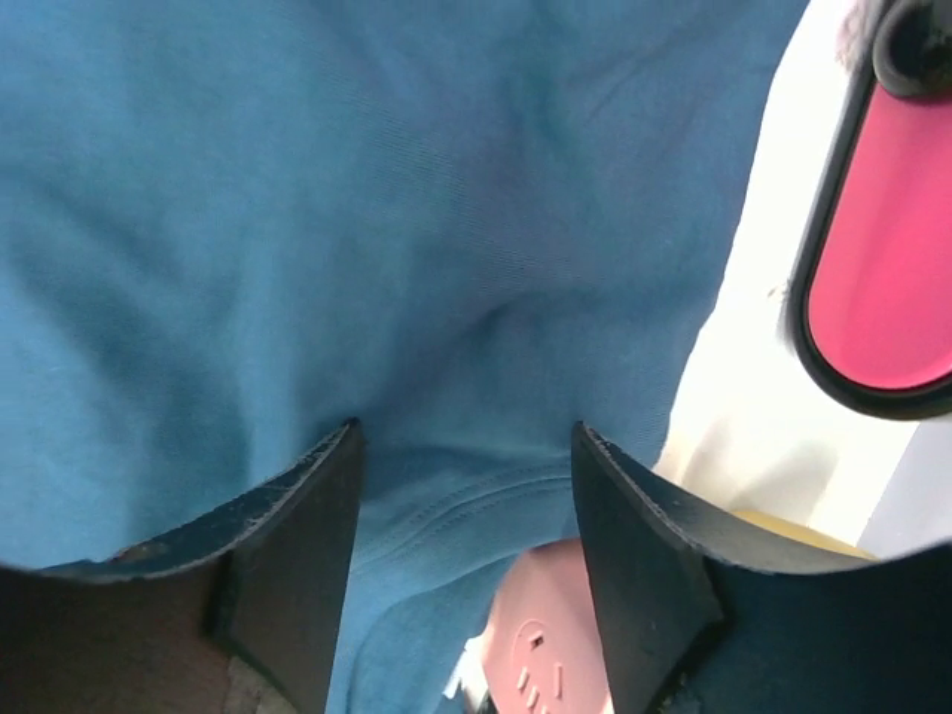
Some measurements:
gripper pushed 2 cm where it points... still short of the blue cloth seen at (438,222)? (yes/no)
Answer:
yes
Relative to my fingertips, how far to the side is the blue cloth seen at (438,222)? Use centimetres. Number only. Positive means right.
Answer:
-0.6
